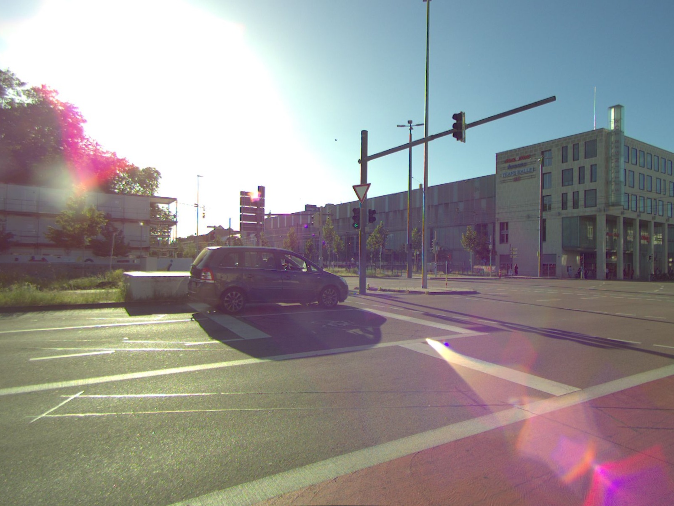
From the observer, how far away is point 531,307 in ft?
39.9

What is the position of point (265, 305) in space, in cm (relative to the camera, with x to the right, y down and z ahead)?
(-193, 135, 1111)

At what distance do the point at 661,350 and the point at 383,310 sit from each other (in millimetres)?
5753

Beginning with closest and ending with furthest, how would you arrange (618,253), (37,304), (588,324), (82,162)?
(588,324), (37,304), (82,162), (618,253)

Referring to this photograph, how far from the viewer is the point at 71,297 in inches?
431

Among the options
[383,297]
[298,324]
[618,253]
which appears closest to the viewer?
[298,324]

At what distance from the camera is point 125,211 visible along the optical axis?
45097 mm

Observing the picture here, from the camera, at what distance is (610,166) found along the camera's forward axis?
59.1 meters

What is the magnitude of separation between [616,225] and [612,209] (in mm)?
2527

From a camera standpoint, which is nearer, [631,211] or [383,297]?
[383,297]

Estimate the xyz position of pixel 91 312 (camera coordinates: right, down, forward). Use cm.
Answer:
(-559, 130, 951)

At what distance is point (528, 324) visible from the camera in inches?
354

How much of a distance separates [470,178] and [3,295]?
253ft

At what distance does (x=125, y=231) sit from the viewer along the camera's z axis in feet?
148

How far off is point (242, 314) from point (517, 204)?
69.4 meters

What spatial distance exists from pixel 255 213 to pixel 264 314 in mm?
24040

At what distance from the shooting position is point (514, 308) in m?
11.9

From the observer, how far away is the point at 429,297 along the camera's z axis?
567 inches

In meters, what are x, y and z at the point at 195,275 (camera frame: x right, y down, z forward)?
(-3.29, 0.49, 9.69)

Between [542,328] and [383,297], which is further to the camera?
[383,297]

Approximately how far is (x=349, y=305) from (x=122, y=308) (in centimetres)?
572

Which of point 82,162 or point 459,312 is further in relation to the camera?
point 82,162

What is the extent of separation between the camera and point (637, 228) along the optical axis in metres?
72.8
